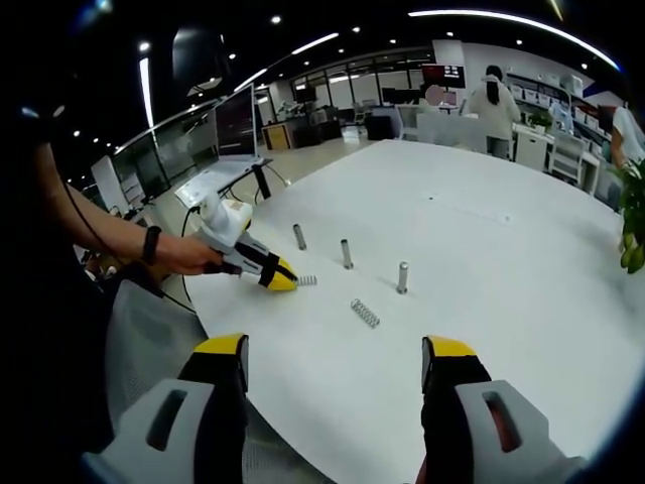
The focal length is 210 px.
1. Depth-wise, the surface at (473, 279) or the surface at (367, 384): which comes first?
surface at (367, 384)
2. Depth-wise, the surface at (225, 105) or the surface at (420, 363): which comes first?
surface at (420, 363)
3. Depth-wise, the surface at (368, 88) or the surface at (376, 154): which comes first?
surface at (376, 154)
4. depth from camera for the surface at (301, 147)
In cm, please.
478.1
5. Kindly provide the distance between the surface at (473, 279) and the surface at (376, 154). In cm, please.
75.6
